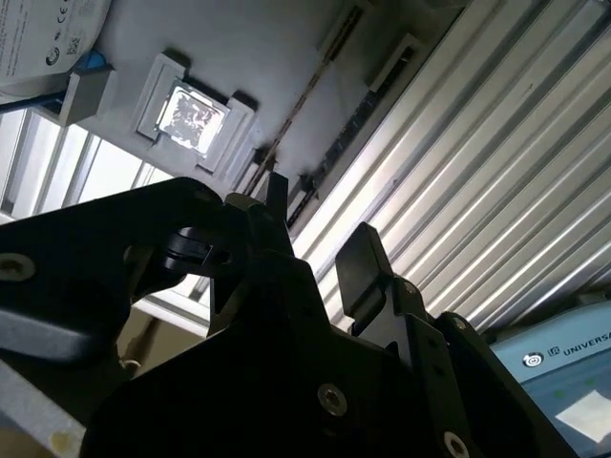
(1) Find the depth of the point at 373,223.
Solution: Approximately 0.293 metres
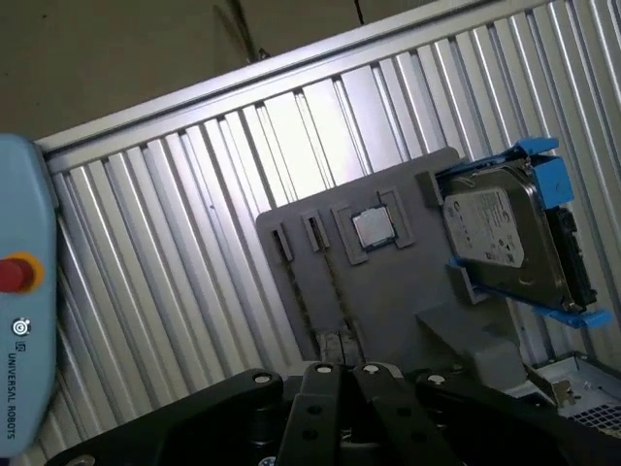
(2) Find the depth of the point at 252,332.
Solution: Approximately 0.381 metres
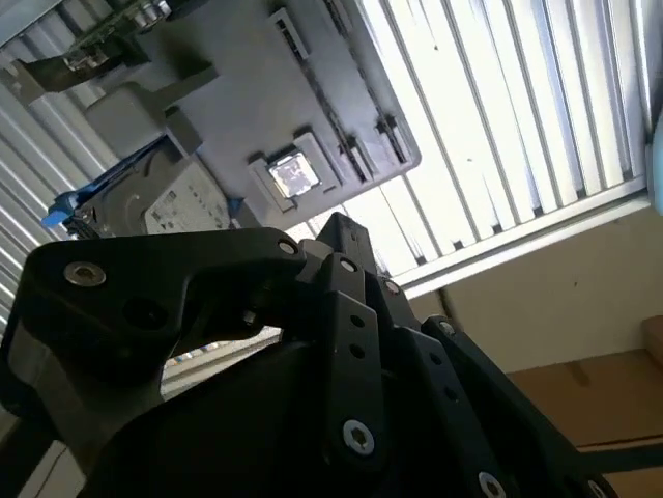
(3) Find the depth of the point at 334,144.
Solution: Approximately 0.345 metres
